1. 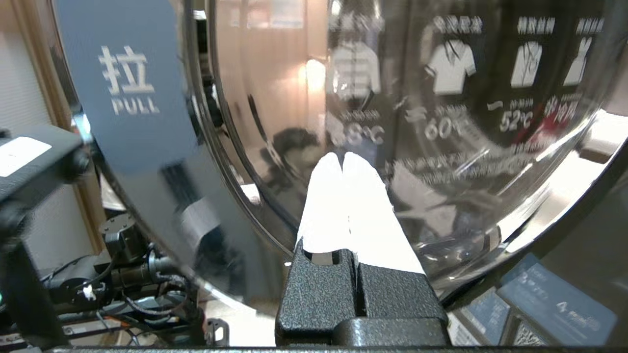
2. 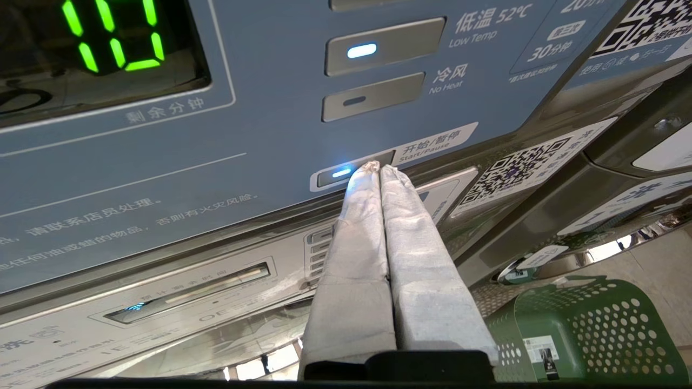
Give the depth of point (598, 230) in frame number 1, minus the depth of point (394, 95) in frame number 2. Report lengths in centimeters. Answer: 28.2
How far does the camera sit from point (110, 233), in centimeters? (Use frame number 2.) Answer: 11.6
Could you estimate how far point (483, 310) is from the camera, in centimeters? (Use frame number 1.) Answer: 59.9
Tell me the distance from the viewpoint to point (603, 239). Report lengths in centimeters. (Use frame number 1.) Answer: 39.4
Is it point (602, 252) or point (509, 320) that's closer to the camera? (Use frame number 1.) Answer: point (602, 252)
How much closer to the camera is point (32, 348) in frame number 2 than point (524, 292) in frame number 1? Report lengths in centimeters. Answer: 34.9
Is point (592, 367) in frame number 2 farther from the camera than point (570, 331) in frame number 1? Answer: Yes.
